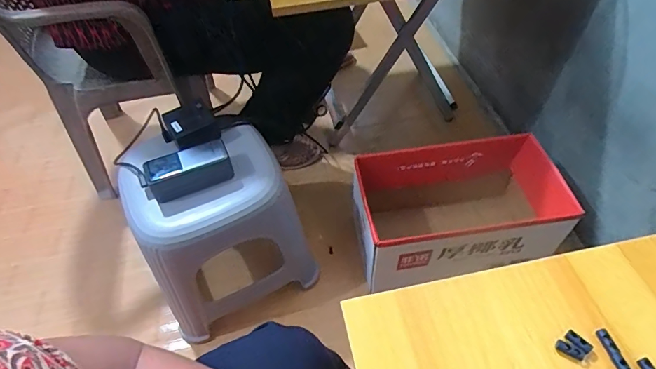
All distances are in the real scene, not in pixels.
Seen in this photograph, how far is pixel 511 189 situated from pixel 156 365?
86.0 cm

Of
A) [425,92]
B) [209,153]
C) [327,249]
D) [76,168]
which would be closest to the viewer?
[209,153]

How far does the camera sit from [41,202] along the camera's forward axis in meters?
1.004

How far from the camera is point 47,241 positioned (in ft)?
2.993

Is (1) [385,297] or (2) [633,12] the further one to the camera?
(2) [633,12]

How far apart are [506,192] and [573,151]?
0.163 m

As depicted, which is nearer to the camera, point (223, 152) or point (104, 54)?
point (223, 152)

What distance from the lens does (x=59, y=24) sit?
64.7 cm

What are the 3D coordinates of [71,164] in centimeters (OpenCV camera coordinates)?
(-64.7, -5.0, 104.7)

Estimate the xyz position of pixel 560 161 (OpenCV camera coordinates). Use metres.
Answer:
(0.500, -0.049, 0.892)

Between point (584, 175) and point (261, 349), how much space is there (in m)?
0.759

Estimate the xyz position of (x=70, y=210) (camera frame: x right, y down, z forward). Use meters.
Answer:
(-0.611, 0.062, 0.984)

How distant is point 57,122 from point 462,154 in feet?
3.389

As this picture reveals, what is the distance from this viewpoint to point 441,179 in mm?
895

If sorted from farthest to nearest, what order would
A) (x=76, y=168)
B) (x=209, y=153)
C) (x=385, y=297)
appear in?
1. (x=76, y=168)
2. (x=209, y=153)
3. (x=385, y=297)

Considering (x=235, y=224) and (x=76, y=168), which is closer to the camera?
(x=235, y=224)

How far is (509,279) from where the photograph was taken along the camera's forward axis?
1.098 ft

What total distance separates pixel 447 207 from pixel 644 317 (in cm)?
65.5

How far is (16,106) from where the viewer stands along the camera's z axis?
1.183 metres

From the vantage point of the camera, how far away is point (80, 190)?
39.91 inches

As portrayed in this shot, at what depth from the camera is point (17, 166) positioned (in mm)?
1112

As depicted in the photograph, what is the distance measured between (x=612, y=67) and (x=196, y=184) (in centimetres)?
74.1

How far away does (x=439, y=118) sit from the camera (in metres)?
1.180
